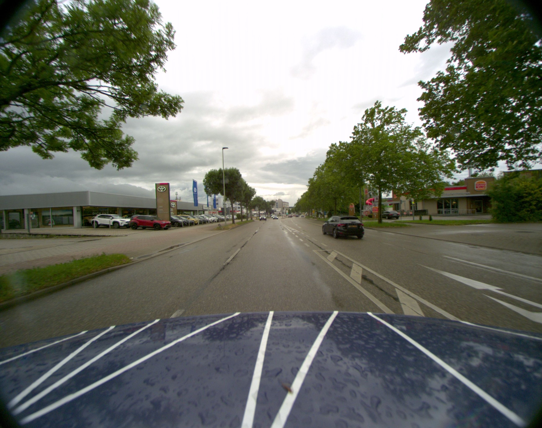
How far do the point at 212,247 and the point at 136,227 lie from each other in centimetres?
1499

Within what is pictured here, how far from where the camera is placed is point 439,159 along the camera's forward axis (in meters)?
19.5

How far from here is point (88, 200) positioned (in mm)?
20076

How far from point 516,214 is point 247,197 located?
3822cm

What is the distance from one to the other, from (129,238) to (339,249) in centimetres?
1502

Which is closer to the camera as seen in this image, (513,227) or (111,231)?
(513,227)

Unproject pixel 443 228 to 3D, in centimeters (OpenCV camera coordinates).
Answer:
(1481, 104, 1643)

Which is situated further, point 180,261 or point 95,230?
point 95,230

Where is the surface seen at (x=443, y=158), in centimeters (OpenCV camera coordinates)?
(1678, -561, 1866)

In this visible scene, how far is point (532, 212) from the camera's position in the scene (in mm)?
16335

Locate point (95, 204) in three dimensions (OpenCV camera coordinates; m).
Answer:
(-19.25, -1.23, 20.71)

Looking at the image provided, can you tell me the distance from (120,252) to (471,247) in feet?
54.4

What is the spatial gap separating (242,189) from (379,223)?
19205mm

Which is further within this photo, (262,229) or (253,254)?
(262,229)

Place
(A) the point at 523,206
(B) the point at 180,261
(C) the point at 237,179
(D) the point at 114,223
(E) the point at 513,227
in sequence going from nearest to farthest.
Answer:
(B) the point at 180,261
(E) the point at 513,227
(A) the point at 523,206
(D) the point at 114,223
(C) the point at 237,179

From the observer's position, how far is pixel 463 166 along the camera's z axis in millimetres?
10170

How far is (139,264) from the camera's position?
22.9ft

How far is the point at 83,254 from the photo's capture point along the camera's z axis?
29.3 ft

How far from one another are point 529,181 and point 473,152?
52.9ft

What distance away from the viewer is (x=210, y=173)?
2629cm

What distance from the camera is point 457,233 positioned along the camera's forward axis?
13.2 m

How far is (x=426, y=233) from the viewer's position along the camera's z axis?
46.3 ft

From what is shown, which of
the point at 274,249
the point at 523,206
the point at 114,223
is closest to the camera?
the point at 274,249
